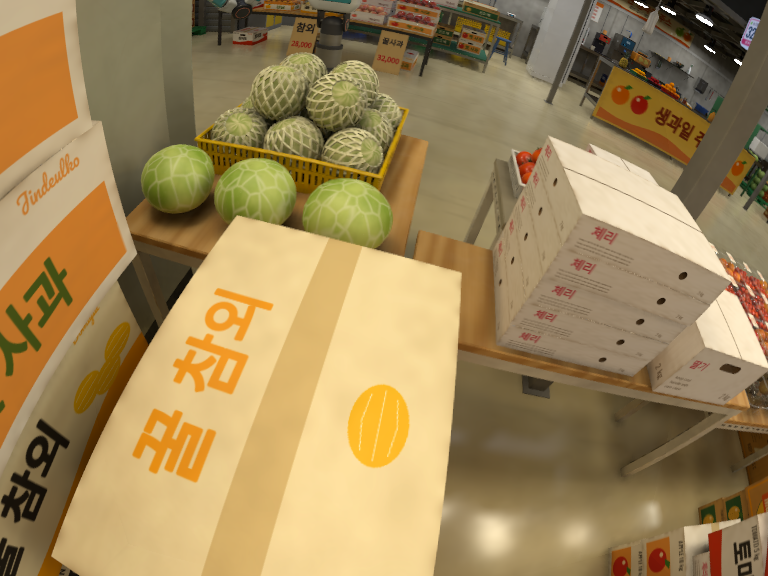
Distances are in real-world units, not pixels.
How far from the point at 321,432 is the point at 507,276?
0.520 meters

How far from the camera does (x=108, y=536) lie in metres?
0.196

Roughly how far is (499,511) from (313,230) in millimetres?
983

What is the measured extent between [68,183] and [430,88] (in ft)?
12.728

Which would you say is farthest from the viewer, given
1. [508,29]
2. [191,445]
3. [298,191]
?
[508,29]

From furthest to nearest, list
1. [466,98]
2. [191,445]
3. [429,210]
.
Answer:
[466,98] → [429,210] → [191,445]

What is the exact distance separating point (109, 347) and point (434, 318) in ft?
1.321

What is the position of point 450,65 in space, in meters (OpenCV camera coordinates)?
(0.911, -3.049, 4.520)

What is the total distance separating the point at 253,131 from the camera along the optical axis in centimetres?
82.4

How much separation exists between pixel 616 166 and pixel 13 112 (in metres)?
0.876

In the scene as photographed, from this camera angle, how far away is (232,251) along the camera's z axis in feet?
1.381

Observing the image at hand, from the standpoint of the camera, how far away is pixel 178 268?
3.958 ft

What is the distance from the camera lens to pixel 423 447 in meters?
0.310

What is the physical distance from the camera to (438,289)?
1.452 feet

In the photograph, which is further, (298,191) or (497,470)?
(497,470)

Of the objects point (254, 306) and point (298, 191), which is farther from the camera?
point (298, 191)

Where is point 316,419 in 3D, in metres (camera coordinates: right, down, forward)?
(-0.058, 0.113, 0.310)

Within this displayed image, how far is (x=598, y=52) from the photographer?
5817 mm

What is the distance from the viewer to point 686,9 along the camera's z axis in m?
4.129

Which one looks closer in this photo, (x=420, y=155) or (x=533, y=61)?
(x=420, y=155)

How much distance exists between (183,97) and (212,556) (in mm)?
1454

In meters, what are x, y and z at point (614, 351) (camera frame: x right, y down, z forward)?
(0.445, 0.122, 0.630)

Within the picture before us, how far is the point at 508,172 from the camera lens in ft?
3.830
